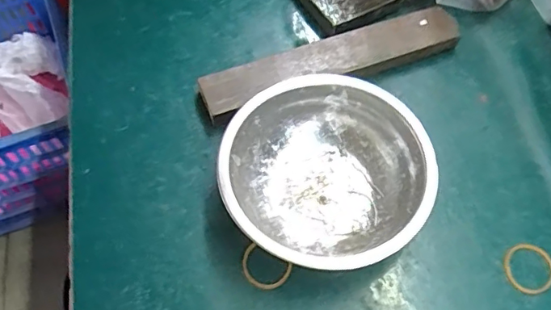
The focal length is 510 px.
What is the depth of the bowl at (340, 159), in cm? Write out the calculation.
Endpoints: (216, 170), (438, 170)
True size ≈ 14.1 cm
Size in the image = 438 - 216 = 222 px
Depth = focal length · true size / size in the image = 510 · 14.1 / 222 = 32.4 cm
